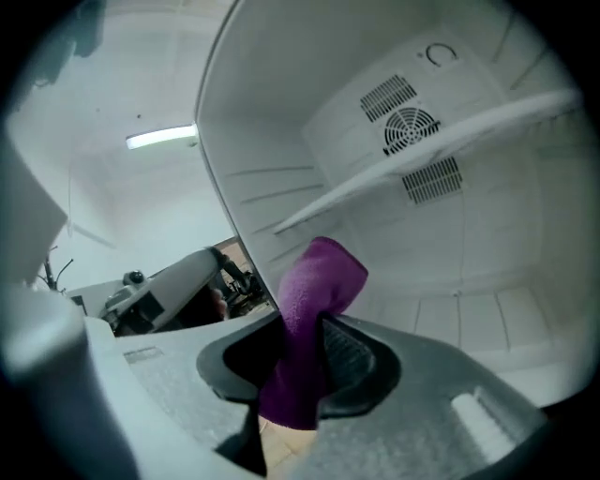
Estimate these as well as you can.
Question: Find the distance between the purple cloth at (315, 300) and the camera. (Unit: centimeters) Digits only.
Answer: 9.9

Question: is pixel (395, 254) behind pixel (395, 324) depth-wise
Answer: Yes.

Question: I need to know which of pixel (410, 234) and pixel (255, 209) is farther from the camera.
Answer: pixel (410, 234)

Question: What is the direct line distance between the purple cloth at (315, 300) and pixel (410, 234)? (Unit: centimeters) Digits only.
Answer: 22.2

